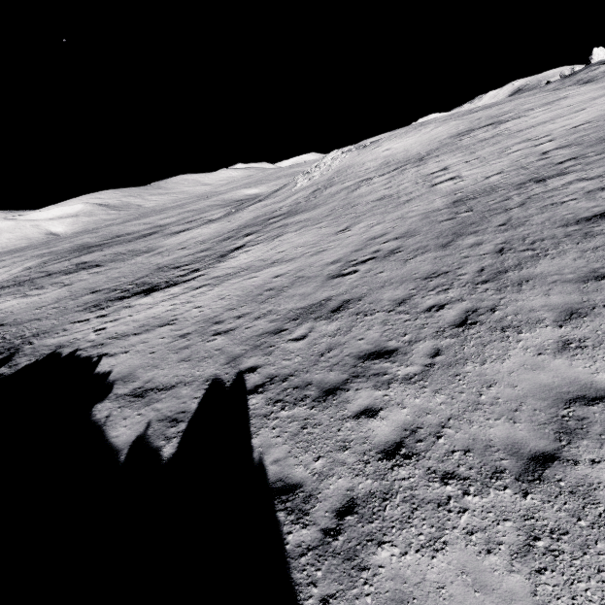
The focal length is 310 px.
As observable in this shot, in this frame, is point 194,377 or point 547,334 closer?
point 547,334

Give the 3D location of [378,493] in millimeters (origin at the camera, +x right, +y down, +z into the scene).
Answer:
(1273, 3212, 5216)

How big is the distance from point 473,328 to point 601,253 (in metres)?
4.41

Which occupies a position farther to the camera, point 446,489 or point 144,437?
point 144,437

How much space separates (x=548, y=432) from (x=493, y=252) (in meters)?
7.09

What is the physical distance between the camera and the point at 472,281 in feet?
31.7

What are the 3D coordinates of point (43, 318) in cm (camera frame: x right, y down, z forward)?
(-1860, 110, 2221)

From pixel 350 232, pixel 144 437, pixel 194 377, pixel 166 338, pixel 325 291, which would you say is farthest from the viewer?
pixel 350 232

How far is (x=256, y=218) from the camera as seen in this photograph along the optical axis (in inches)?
1331

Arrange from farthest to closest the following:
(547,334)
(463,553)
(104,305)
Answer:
(104,305)
(547,334)
(463,553)

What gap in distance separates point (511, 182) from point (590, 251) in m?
8.29

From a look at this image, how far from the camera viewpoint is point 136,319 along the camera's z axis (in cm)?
1706

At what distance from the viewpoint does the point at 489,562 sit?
159 inches

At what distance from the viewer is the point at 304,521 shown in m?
5.18

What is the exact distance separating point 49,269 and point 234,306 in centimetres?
4336

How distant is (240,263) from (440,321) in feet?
49.3

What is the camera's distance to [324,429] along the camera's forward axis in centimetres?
669

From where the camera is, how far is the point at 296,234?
2200 cm

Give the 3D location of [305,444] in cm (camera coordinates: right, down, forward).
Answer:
(6, 298, 652)

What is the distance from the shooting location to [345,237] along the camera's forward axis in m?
17.7

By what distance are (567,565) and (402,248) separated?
11427 millimetres

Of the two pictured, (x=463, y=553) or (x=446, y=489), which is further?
(x=446, y=489)

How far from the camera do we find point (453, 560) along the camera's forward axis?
4163mm
